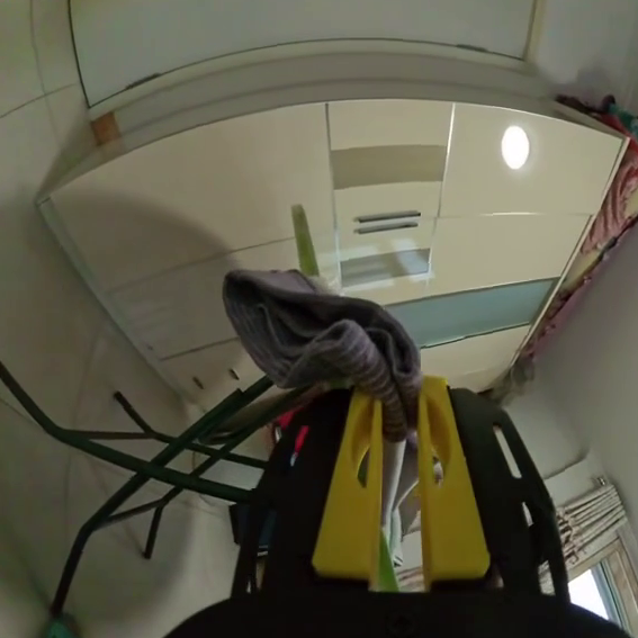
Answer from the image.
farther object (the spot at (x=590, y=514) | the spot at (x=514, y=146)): The spot at (x=590, y=514)
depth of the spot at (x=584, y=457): 2.48 m
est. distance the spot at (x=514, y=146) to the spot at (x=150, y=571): 2.47 m
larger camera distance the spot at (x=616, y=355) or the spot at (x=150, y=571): The spot at (x=616, y=355)
